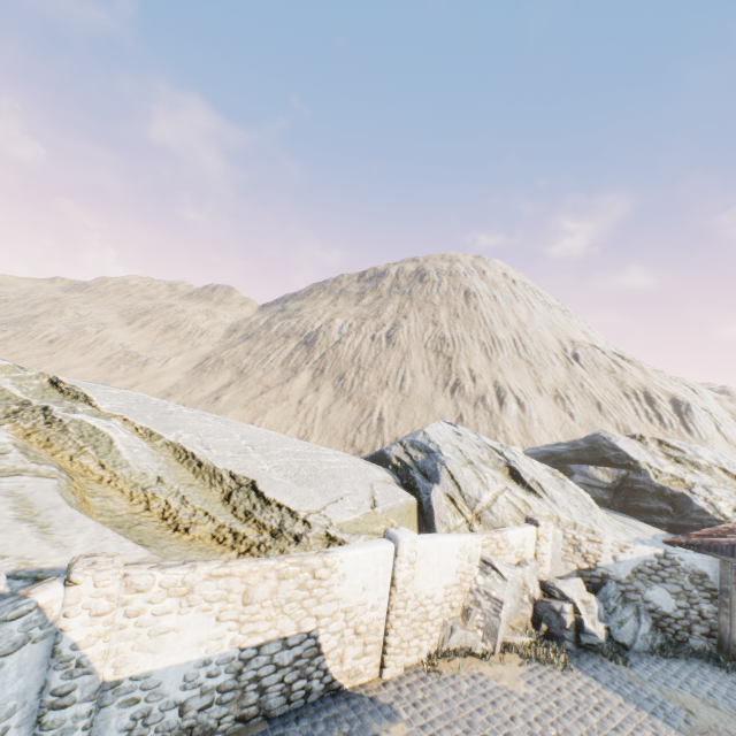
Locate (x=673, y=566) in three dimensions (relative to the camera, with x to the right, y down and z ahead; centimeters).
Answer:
(1012, 658, 1220)

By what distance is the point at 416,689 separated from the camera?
8.49 meters

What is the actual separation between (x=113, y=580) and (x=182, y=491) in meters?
5.00

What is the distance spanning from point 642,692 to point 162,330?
83.4 metres

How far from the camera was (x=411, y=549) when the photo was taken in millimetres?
9180

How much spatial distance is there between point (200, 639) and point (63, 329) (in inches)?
3109

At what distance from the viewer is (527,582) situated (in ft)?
37.7

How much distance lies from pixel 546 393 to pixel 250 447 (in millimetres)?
47194

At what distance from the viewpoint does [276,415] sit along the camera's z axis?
44531mm

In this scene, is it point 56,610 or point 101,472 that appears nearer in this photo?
point 56,610

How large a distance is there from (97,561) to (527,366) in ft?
189

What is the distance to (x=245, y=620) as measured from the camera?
6953 millimetres

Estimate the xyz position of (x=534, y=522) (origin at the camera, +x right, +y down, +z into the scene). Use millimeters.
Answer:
(5796, 5395, 12836)

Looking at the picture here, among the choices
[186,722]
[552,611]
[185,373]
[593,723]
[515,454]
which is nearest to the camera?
[186,722]

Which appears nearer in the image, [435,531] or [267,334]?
[435,531]

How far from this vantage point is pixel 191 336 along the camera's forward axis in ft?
240

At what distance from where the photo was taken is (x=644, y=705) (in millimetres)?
9031

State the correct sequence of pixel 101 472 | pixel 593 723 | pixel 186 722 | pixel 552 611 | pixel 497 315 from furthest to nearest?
pixel 497 315 > pixel 552 611 > pixel 101 472 > pixel 593 723 > pixel 186 722

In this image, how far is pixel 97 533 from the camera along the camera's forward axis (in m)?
7.71

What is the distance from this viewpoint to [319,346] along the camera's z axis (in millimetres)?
59688

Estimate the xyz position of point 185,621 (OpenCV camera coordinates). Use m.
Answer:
(-3.15, 4.38, 6.36)

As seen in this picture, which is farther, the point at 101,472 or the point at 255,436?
the point at 255,436

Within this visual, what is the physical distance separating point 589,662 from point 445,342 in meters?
49.4
